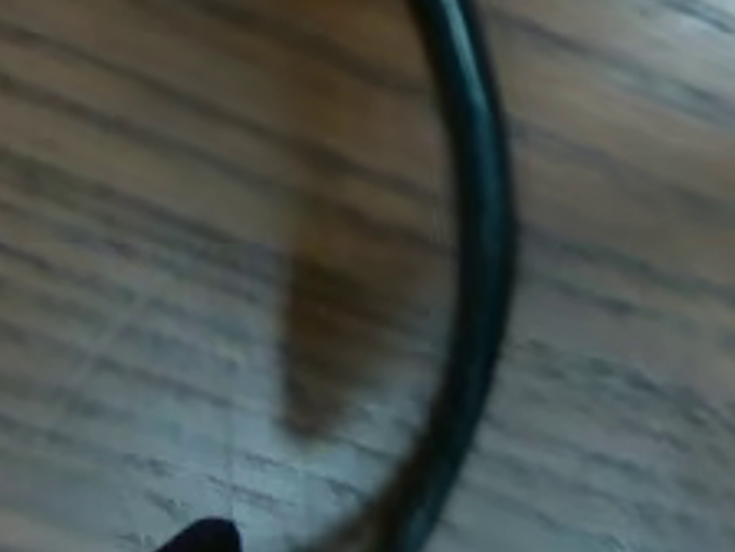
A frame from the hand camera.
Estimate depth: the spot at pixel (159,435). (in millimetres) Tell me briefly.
Roughly 114 mm.
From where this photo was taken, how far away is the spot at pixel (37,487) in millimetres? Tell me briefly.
Maybe 119 mm.
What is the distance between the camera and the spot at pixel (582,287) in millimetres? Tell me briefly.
It's 99 mm away.
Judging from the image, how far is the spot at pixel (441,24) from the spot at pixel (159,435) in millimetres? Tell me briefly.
Around 52 mm.
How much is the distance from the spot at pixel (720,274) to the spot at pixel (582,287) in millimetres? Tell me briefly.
approx 13 mm
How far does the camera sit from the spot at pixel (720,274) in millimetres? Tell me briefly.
Estimated at 97 mm.
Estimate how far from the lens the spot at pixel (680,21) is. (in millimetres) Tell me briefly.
That's 87 mm.
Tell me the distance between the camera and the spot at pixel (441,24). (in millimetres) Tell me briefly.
It's 89 mm away.
